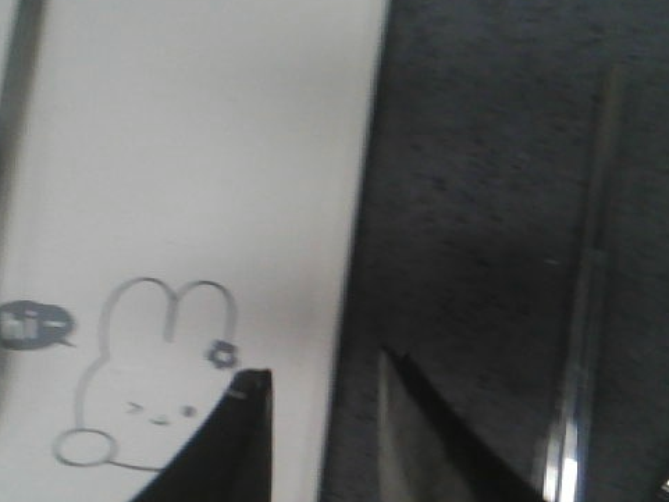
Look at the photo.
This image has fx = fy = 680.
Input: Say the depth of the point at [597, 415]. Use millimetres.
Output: The point at [597, 415] sits about 268 millimetres away.
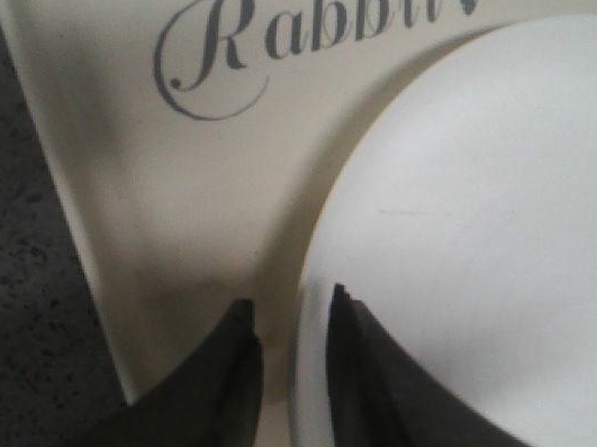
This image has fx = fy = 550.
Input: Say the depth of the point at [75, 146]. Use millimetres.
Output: The point at [75, 146] sits about 125 millimetres away.
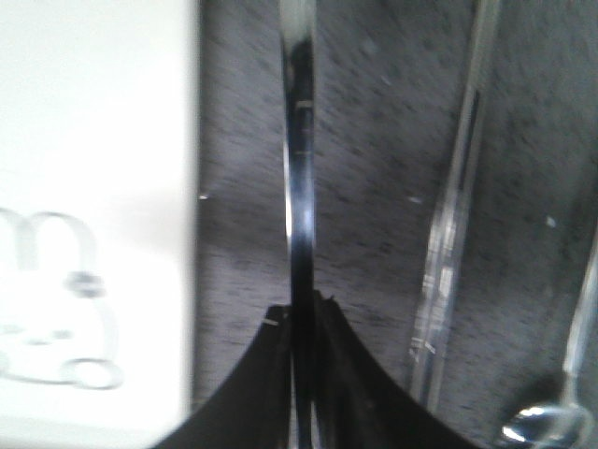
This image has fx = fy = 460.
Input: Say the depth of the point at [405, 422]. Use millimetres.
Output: The point at [405, 422] sits about 66 millimetres away.
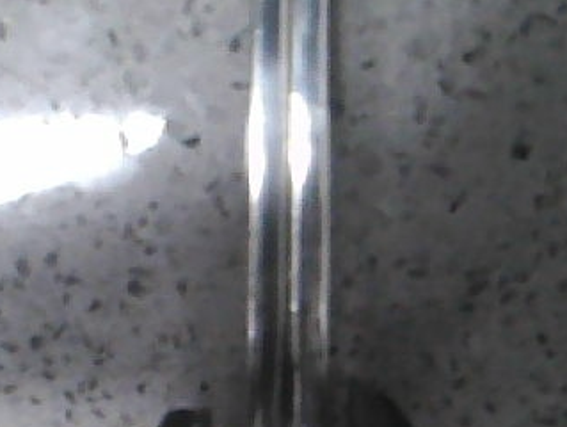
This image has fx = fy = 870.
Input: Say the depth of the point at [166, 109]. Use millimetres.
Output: The point at [166, 109] sits about 115 millimetres away.
